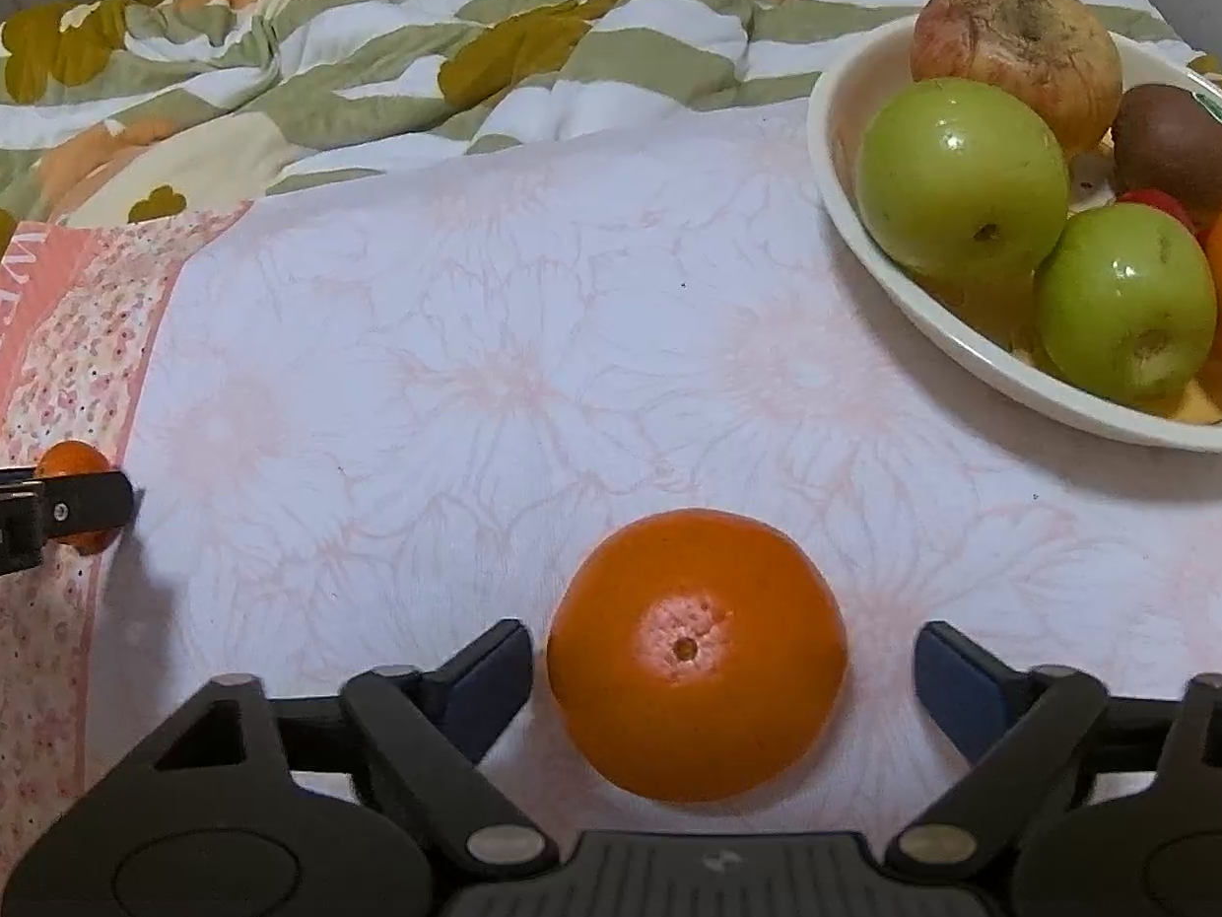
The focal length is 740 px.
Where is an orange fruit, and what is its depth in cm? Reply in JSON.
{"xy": [695, 659], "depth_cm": 12.5}
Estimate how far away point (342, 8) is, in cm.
63.4
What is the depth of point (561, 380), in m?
0.208
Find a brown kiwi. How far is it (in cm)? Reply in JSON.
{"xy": [1177, 147], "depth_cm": 19.9}
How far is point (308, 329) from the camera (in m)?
0.225
